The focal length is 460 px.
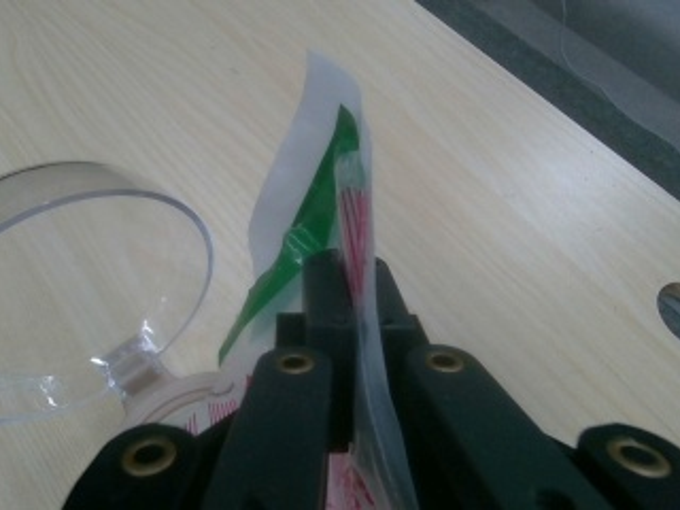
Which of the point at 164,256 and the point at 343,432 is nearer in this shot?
the point at 343,432

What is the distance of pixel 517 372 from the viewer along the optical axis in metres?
0.288

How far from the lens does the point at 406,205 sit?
0.333m

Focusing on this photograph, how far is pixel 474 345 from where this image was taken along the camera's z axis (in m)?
0.291

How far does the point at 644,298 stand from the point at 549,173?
0.110 meters

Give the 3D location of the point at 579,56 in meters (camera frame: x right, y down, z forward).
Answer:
(0.687, -0.575, 1.398)

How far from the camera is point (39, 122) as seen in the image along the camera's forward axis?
31.3 cm

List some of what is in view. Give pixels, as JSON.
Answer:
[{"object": "clear plastic funnel", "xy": [47, 287]}]

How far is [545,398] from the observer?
0.929 feet

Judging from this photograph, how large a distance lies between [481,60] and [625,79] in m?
1.223

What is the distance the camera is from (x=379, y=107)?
1.227 feet

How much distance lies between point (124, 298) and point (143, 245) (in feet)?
0.122

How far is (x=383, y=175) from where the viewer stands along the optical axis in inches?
13.47

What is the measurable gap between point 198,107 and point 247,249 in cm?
12.9

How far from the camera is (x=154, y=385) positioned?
15.9 centimetres

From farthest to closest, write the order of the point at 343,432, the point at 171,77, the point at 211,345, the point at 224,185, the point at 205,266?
the point at 171,77, the point at 224,185, the point at 205,266, the point at 211,345, the point at 343,432

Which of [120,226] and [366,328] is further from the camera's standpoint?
[120,226]

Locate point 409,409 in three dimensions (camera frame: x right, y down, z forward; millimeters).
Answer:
(10, 23, 69)
